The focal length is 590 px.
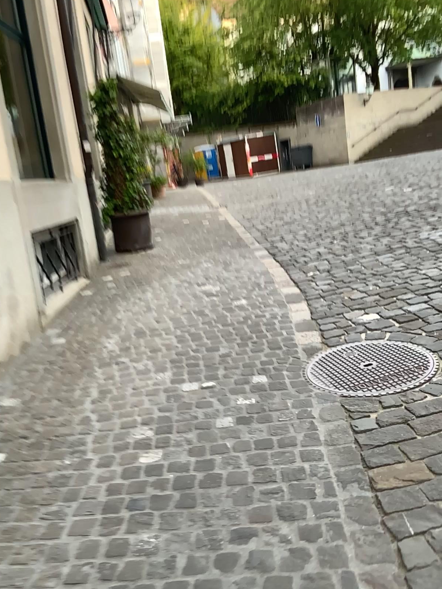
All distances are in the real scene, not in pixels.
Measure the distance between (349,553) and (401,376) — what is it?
1327mm

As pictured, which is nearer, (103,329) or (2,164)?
(2,164)

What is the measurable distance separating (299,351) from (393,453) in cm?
126

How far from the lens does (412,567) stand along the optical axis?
1829 millimetres

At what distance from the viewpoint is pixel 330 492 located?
2.24m

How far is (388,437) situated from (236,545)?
0.87 metres

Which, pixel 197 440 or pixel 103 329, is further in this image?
pixel 103 329

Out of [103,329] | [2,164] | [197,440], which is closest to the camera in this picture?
[197,440]

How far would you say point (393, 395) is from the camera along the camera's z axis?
2872mm

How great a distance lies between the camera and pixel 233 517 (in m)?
2.16

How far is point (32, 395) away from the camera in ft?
11.1

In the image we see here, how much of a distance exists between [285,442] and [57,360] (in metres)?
1.89

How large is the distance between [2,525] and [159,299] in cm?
285

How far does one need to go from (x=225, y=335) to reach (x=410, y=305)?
1.29 m

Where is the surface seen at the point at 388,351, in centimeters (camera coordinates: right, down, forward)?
(96, 33, 338)

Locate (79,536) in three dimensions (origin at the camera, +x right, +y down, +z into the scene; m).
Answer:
(-0.51, 0.88, 2.17)

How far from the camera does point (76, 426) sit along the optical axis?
2.97 m

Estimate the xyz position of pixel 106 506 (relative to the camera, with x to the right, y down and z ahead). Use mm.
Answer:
(-442, 820, 2311)

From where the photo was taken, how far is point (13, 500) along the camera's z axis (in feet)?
7.97

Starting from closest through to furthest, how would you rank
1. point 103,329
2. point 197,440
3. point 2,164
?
point 197,440 → point 2,164 → point 103,329

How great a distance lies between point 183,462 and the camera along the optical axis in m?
2.54

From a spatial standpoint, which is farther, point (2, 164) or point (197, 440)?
point (2, 164)

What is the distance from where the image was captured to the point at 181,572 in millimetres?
1930
